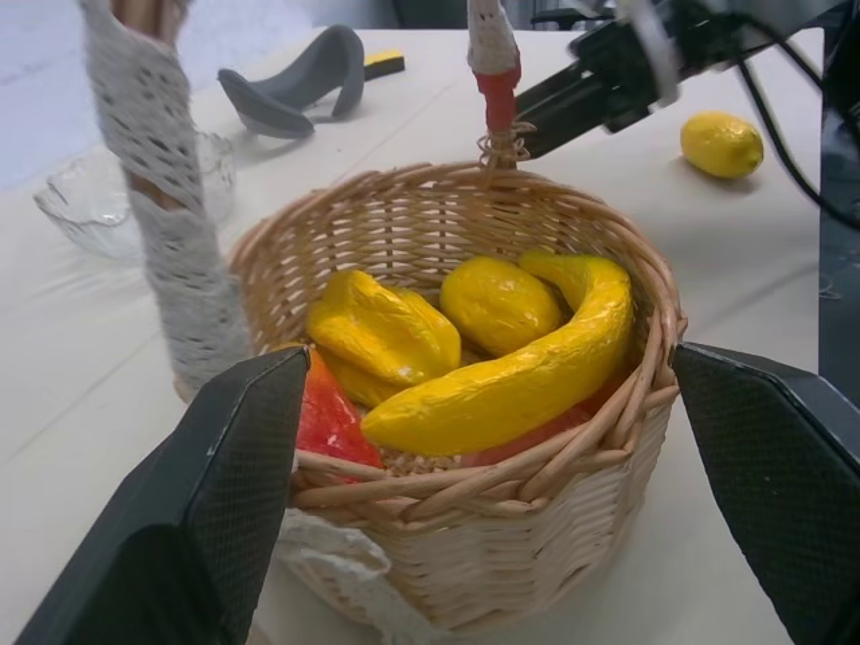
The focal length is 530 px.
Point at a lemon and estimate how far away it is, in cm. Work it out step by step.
Pixel: (720, 144)
Edge pixels: (722, 113), (722, 178)
Apparent size = 178 − 113 = 65 px
Physical size ≈ 5.4 cm
Depth = focal length × physical size ÷ apparent size = 530 × 5.4 ÷ 65 = 44.0 cm
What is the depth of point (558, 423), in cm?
20.4
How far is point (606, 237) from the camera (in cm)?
24.7
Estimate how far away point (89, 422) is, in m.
0.325
